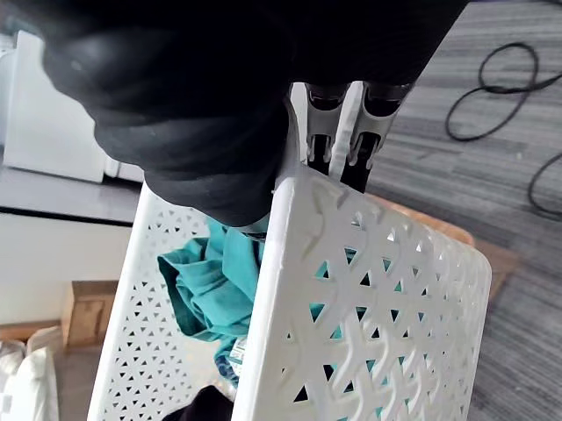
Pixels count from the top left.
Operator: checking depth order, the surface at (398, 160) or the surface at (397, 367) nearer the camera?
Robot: The surface at (397, 367).
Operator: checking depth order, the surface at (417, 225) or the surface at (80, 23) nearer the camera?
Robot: The surface at (80, 23).
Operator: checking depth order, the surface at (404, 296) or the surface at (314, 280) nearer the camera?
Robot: The surface at (314, 280).
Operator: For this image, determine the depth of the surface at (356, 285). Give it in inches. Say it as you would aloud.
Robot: Four inches.
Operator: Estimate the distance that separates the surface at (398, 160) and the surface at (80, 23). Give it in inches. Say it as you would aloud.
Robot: Thirty-three inches.
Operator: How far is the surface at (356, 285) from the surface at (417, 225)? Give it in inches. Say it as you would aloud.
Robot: Two inches.
